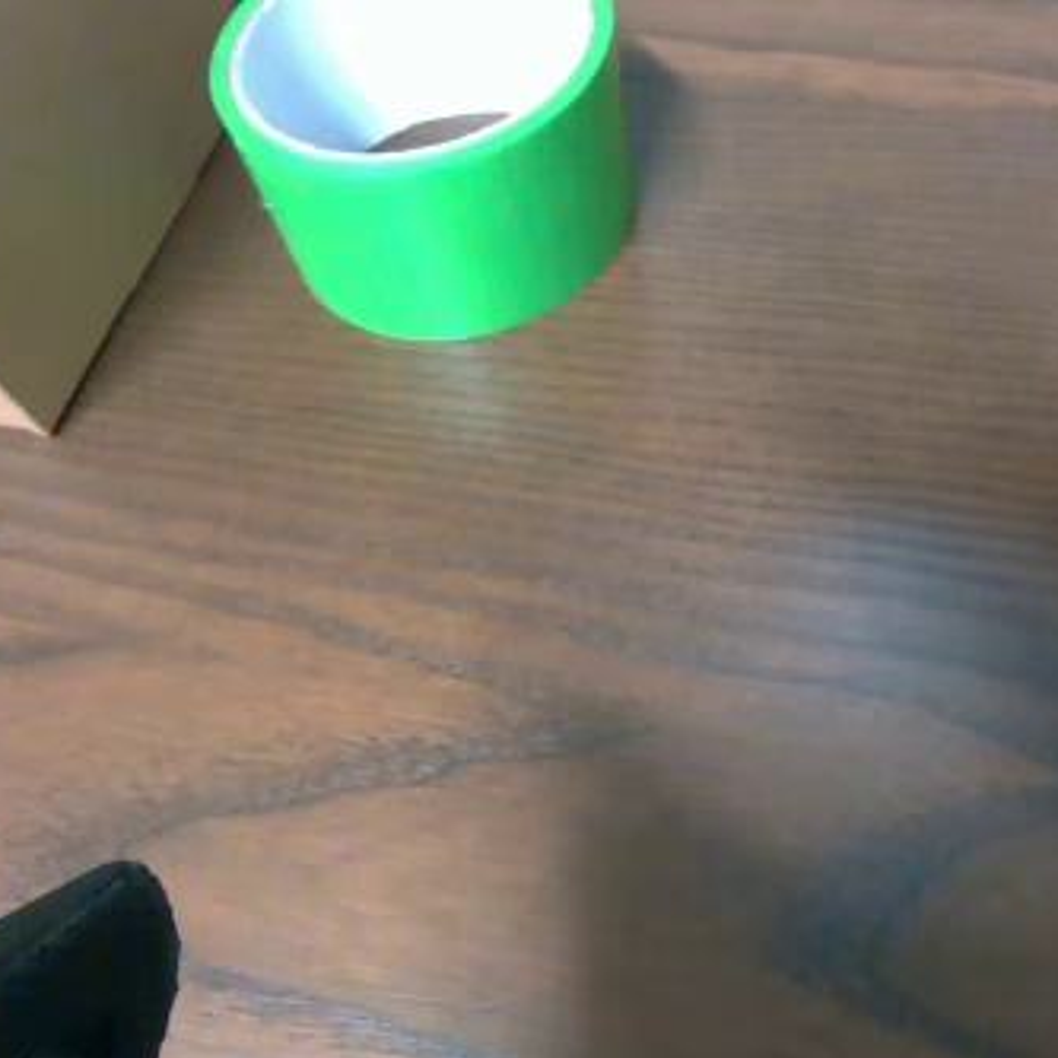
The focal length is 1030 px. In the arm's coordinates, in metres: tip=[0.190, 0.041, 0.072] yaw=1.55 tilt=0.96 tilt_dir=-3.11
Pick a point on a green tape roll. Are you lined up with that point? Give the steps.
Green tape roll: pixel (455, 236)
Spot straight below the gripper: (699, 1041)
Error right in the image ~ -0.048 m
Error up in the image ~ 0.150 m
Image right, in the arm's axes = (cos(yaw), sin(yaw)) = (cos(1.55), sin(1.55)) = (0.021, 1.000)
Image up, in the arm's axes = (-sin(yaw), cos(yaw)) = (-1.000, 0.021)
Move = error right * image right + error up * image up = -0.048 * (0.021, 1.000) + 0.150 * (-1.000, 0.021) = (-0.151, -0.045) m
Goal = tip + move = (0.190, 0.041) + (-0.151, -0.045) = (0.039, -0.004) m
Distance to move = sqrt((-0.151)**2 + (-0.045)**2) = 0.158 m
Lined up (within 0.02 m)? 0.158 >= 0.02, so no
